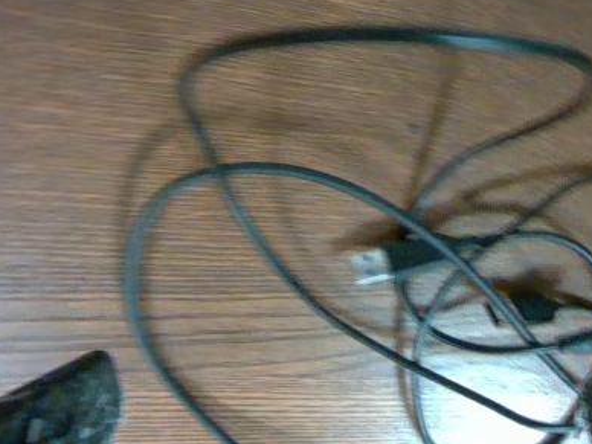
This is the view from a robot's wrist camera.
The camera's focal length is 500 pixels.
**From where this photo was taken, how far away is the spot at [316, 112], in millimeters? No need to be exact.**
184

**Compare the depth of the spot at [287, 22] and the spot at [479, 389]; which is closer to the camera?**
spot at [287, 22]

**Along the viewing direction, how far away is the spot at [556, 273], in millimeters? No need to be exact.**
206

